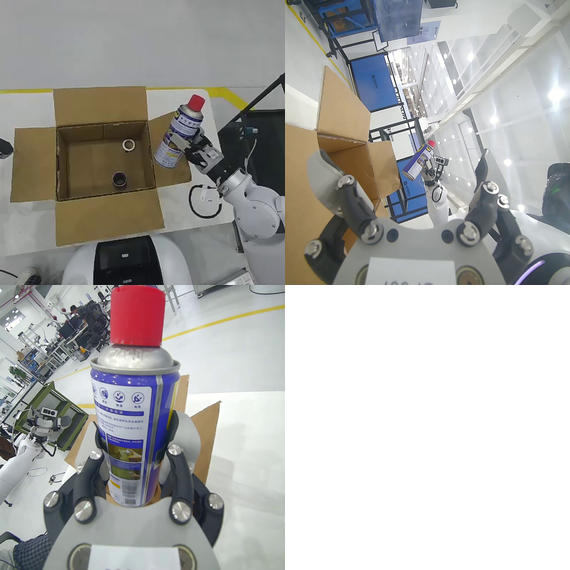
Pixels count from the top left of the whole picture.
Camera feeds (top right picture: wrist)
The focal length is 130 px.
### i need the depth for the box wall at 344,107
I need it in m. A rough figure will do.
0.28 m

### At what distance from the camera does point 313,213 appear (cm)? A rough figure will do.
14 cm

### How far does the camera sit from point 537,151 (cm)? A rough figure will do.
401 cm

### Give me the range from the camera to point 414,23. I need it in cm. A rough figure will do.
241 cm

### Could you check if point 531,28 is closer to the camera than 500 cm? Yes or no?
yes

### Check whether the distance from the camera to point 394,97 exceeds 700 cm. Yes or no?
no

